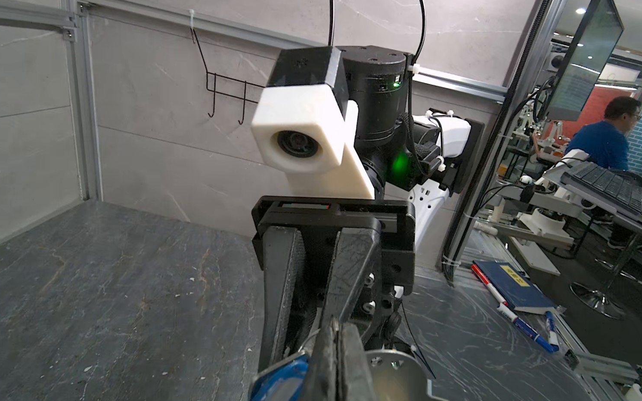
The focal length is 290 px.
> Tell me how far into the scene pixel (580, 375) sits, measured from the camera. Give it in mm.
591 mm, roughly.
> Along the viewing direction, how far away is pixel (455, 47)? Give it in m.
Roughly 0.62 m from the viewpoint.
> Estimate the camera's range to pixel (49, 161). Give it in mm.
Around 728 mm.
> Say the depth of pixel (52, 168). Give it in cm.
I'd say 74 cm.
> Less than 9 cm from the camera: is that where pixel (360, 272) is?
no
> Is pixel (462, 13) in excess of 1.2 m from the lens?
no
